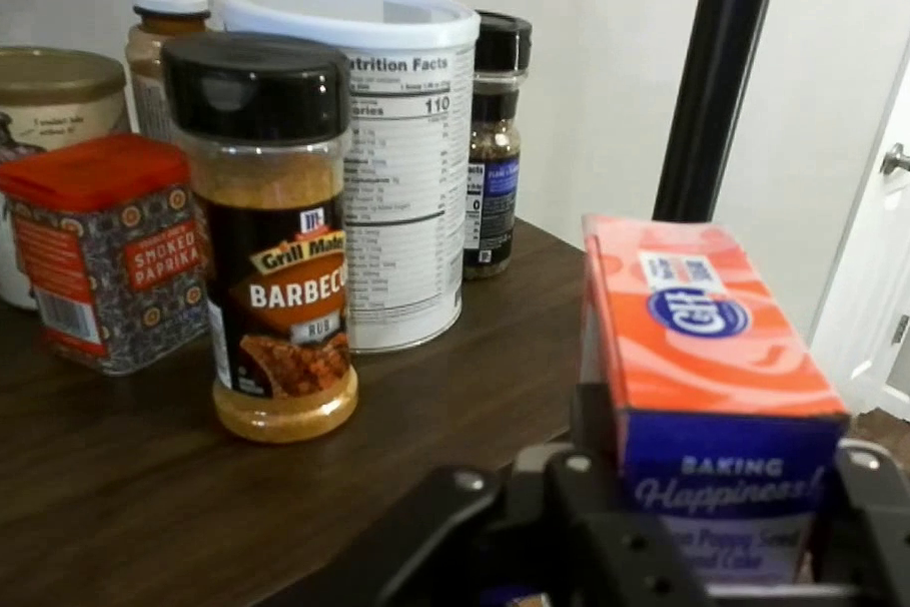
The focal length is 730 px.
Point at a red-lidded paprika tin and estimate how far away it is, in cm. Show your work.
Pixel: (107, 249)
Edges: (82, 141), (143, 367)
Apparent span = sqrt((143 - 82)**2 + (367 - 141)**2) = 234 px
Physical span ~ 9.2 cm
Distance from the camera = focal length * physical span / apparent span = 730 * 9.2 / 234 = 28.7 cm
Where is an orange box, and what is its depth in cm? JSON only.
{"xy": [715, 331], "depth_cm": 14.0}
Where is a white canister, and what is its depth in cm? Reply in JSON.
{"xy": [407, 181], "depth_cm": 29.8}
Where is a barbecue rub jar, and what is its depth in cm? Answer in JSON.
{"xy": [277, 270], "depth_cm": 24.3}
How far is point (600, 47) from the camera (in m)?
0.81
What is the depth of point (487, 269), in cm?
41.1
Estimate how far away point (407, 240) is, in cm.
31.4
